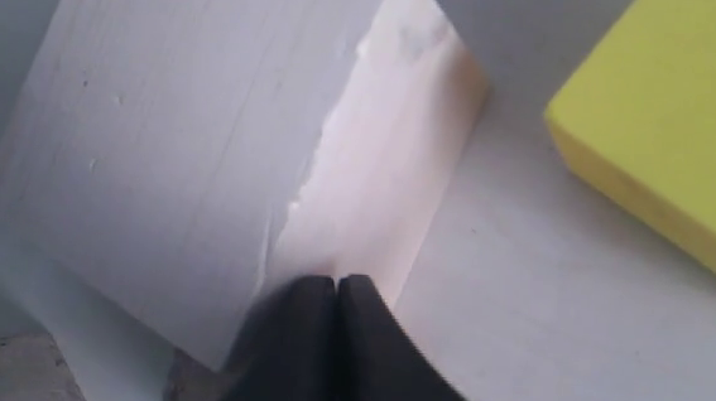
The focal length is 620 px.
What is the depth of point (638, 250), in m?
0.156
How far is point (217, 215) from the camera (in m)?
0.114
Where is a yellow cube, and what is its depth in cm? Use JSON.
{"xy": [640, 122], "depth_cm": 10.7}
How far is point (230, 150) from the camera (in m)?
0.115
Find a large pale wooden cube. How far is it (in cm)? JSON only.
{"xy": [248, 107], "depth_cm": 11.5}
